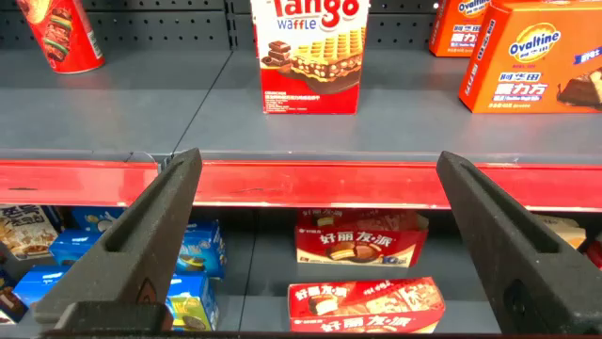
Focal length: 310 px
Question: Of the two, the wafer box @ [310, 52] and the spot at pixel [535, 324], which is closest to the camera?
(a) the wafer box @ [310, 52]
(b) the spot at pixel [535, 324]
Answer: b

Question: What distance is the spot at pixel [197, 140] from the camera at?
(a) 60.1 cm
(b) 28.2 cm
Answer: b

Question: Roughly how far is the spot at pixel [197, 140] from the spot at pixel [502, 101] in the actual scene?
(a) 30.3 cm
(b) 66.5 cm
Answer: a

